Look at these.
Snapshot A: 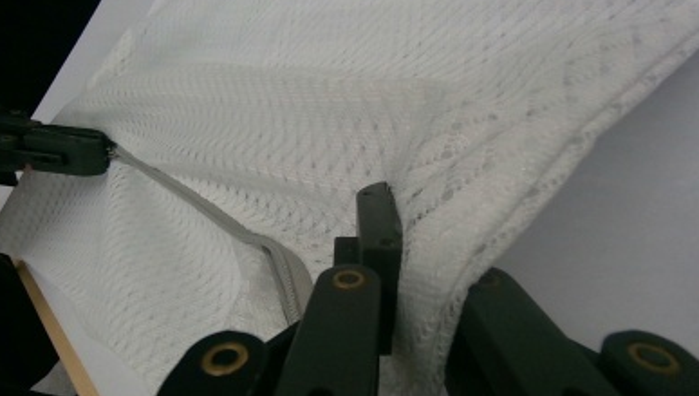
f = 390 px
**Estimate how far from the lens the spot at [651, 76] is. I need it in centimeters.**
8.3 centimetres.

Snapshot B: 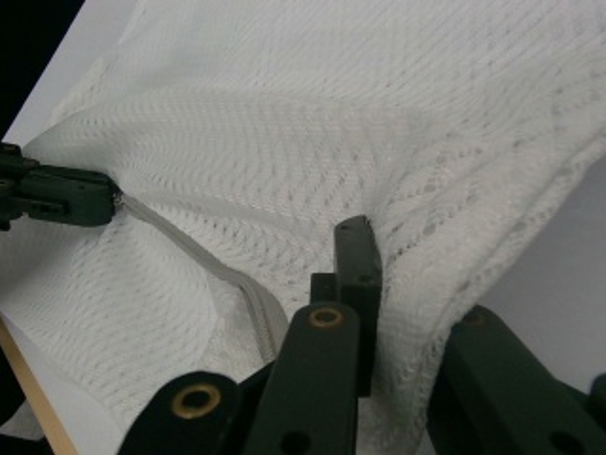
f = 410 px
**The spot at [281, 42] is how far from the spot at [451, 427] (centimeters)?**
20.7 centimetres.

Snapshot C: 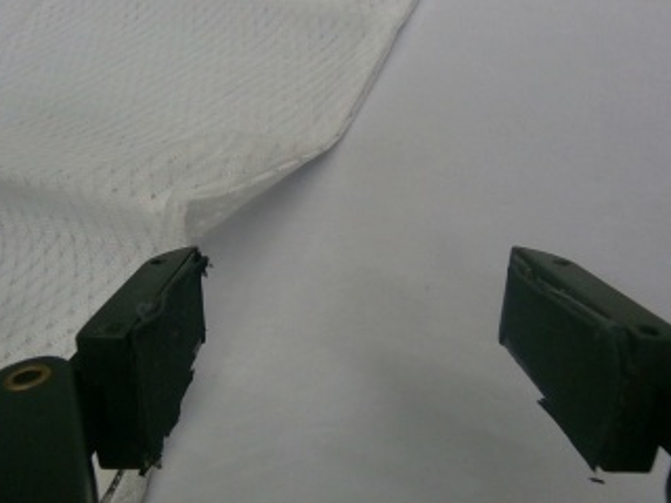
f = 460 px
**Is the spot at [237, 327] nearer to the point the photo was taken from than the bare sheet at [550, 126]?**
Yes.

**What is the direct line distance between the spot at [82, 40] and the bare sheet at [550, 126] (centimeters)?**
23.4 centimetres.

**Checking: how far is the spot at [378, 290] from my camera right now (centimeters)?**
16.3 centimetres.

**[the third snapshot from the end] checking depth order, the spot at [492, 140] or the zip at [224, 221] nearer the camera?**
The spot at [492, 140].

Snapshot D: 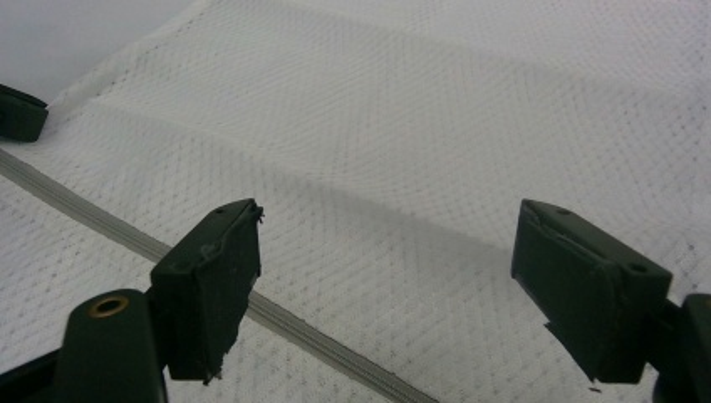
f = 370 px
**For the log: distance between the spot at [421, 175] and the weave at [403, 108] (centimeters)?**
5.7 centimetres.

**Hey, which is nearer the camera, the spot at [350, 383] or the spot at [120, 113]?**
The spot at [350, 383].

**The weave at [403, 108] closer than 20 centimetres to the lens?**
No.

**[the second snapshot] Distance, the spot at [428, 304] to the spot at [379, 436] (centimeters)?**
3.1 centimetres.

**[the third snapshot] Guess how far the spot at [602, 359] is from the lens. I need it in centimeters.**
7.2 centimetres.

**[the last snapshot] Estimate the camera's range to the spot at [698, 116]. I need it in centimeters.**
22.3 centimetres.

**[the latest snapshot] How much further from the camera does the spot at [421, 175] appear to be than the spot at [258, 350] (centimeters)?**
5.1 centimetres.

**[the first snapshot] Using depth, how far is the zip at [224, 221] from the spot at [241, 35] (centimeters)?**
13.0 centimetres.

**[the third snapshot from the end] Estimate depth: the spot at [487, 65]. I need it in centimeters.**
12.9 centimetres.

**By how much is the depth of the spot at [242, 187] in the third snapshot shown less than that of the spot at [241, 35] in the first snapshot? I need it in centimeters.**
6.2 centimetres.

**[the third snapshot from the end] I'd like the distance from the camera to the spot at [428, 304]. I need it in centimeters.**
7.3 centimetres.

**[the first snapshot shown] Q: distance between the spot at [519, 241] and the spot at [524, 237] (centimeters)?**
0.3 centimetres.

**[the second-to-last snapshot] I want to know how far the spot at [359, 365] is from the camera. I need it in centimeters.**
15.1 centimetres.

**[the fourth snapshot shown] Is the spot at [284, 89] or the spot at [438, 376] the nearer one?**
The spot at [438, 376].

